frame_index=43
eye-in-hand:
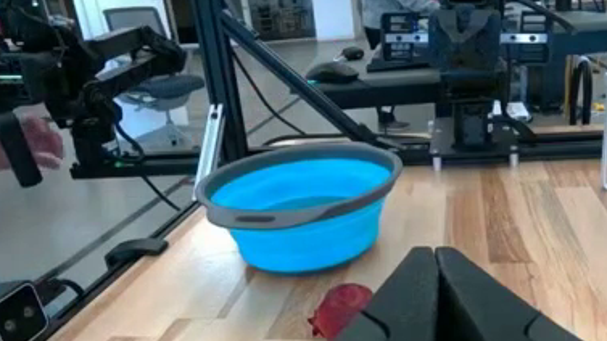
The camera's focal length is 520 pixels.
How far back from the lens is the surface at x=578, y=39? Approx. 1033 mm.
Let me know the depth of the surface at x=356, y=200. Approx. 450 mm.
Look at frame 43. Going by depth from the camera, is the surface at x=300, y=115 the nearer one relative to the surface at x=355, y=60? Yes.
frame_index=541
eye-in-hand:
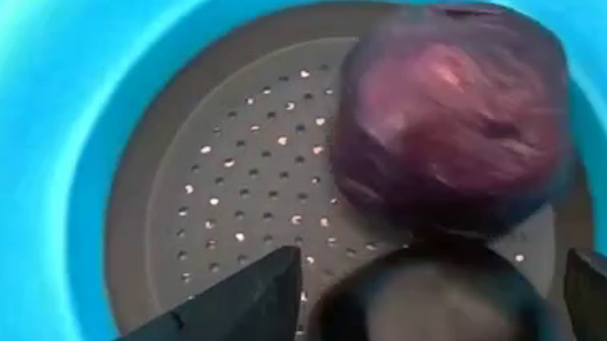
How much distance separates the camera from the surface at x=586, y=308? Approx. 89 mm.
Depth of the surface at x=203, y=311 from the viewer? Approx. 78 mm.
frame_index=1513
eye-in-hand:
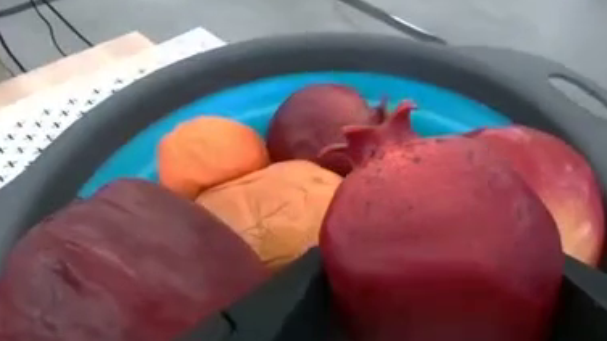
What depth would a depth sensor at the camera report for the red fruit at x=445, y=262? Approx. 80 mm.
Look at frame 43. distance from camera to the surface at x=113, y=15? Approx. 3866 mm.
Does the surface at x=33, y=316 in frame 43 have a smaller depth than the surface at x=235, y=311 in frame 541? No.
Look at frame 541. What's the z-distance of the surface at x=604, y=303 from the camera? Approx. 83 mm.
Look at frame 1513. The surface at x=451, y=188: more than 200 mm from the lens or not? No.
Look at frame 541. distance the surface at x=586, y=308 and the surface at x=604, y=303 Approx. 7 mm.
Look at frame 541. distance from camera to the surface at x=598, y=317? Approx. 85 mm.
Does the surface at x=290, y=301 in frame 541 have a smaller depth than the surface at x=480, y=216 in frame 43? Yes.
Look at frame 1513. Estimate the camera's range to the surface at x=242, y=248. Approx. 134 mm.
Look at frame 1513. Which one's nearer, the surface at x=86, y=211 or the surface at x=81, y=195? The surface at x=86, y=211.
